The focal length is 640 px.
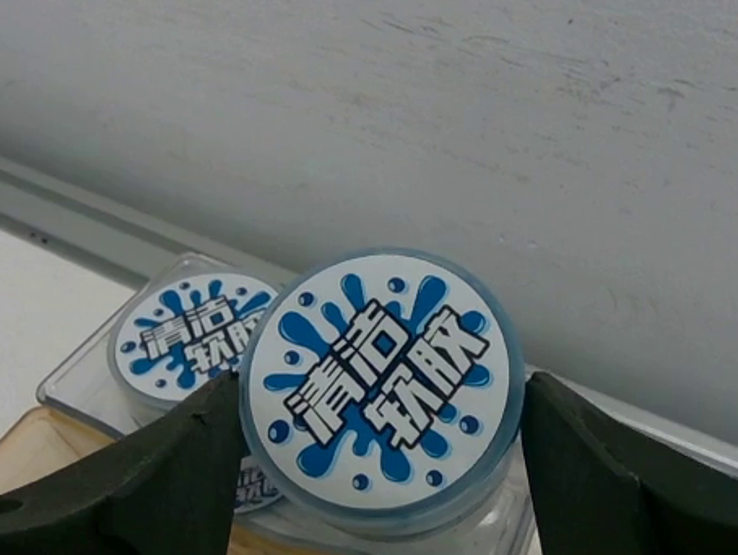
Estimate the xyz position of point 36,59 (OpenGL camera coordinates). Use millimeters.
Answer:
(-195, 128, -385)

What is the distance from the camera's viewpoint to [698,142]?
0.697 ft

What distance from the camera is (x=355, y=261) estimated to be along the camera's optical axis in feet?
0.491

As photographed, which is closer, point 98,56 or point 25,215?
point 98,56

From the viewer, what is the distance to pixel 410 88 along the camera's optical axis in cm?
26.1

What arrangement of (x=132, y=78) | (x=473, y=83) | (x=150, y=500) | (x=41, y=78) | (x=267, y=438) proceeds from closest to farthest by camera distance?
(x=150, y=500) < (x=267, y=438) < (x=473, y=83) < (x=132, y=78) < (x=41, y=78)

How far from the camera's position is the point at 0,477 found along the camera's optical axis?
203 mm

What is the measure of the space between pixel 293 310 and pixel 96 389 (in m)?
0.102

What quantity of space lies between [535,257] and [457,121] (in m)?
0.072

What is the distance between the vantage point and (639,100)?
0.701ft

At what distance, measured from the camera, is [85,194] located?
16.45 inches

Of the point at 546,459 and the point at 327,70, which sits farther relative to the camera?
the point at 327,70

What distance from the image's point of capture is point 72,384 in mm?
213

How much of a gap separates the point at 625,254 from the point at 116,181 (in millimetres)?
316

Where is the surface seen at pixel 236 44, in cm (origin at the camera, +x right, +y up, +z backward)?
(-6.0, 10.6, -29.6)

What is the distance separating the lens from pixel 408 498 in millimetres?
121

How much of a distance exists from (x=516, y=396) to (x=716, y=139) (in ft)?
0.447

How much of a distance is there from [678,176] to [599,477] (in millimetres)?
173

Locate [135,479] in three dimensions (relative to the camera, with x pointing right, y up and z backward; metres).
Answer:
(-0.031, -0.027, -0.086)

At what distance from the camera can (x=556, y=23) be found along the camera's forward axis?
212 millimetres

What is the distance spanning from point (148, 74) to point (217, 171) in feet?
0.200

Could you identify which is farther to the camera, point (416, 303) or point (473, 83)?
point (473, 83)

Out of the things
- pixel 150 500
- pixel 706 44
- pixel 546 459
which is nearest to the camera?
pixel 150 500
